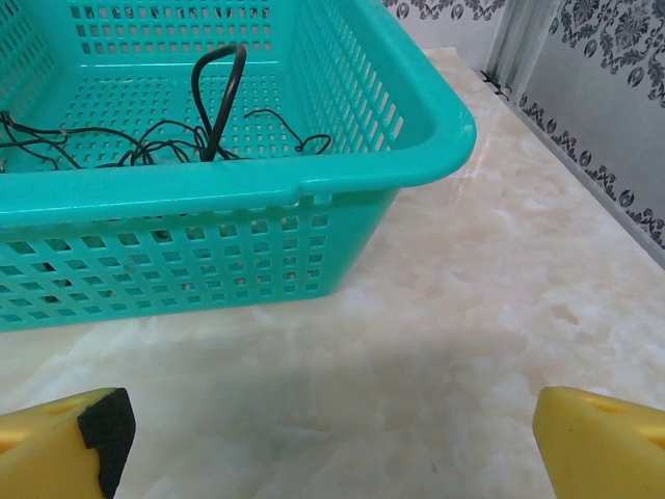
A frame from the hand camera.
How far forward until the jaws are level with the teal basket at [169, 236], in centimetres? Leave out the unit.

5.9

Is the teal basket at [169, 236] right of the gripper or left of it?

left

